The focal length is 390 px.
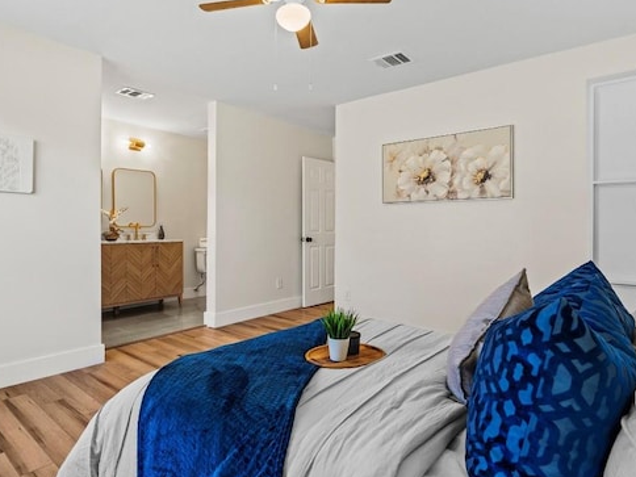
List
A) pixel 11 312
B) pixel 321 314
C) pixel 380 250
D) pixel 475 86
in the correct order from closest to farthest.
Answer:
pixel 11 312, pixel 475 86, pixel 380 250, pixel 321 314

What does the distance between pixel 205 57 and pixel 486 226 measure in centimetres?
284

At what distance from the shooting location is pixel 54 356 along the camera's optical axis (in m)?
3.05

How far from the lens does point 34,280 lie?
2.96 meters

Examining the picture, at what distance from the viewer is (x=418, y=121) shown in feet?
12.9

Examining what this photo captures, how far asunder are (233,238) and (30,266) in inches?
81.7

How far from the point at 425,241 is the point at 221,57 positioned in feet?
8.20

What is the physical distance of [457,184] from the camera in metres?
3.66

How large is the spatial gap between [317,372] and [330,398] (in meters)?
0.21

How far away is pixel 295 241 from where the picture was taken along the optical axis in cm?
546

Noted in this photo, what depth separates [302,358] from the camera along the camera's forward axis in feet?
5.48

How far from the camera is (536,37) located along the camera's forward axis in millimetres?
2885

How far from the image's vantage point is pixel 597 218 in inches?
120

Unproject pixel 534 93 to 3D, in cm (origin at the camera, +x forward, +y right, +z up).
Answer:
(325, 181, 121)

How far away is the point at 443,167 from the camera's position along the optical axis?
3755 mm

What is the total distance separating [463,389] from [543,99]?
2.89 m

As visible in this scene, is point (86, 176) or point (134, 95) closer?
point (86, 176)

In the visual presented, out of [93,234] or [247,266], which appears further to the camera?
[247,266]

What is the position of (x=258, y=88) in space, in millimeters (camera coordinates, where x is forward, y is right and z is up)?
(3995, -612, 1544)

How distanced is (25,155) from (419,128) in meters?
3.38

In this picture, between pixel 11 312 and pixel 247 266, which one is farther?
pixel 247 266

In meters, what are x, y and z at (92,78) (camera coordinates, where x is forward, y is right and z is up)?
(3.20, -1.85, 1.32)

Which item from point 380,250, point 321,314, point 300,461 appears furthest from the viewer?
point 321,314
